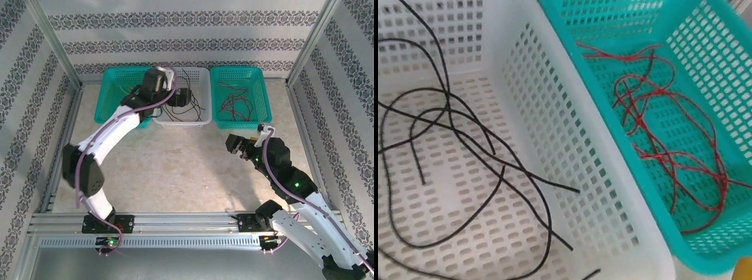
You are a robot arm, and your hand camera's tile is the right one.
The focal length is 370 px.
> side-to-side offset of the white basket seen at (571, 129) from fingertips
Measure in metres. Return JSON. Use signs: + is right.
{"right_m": 0.021}
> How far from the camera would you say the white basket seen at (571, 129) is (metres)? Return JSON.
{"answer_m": 0.349}
